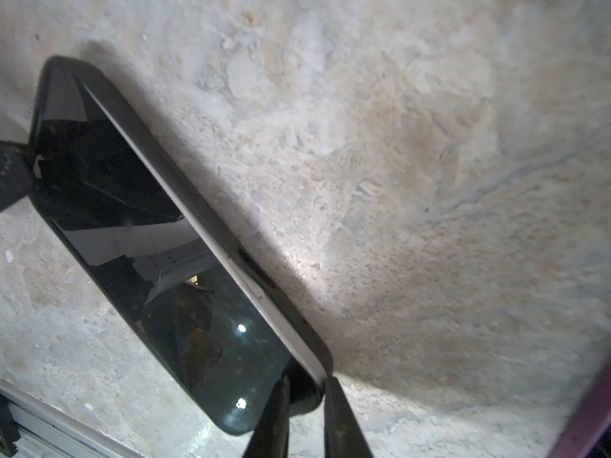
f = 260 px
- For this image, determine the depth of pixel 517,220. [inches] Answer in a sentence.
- The range from the camera to pixel 517,220 is 2.8 inches.
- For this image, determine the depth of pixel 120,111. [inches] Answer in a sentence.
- The range from the camera to pixel 120,111 is 3.6 inches.
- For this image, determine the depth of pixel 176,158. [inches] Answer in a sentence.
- The range from the camera to pixel 176,158 is 3.9 inches.
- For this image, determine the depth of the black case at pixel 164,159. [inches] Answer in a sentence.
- The range from the camera to the black case at pixel 164,159 is 3.8 inches.
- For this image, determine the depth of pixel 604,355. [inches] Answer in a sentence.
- The range from the camera to pixel 604,355 is 2.8 inches.
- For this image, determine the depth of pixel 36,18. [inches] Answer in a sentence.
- The range from the camera to pixel 36,18 is 4.0 inches.
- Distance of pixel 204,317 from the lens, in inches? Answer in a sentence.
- Measured from the camera, pixel 204,317 is 4.0 inches away.
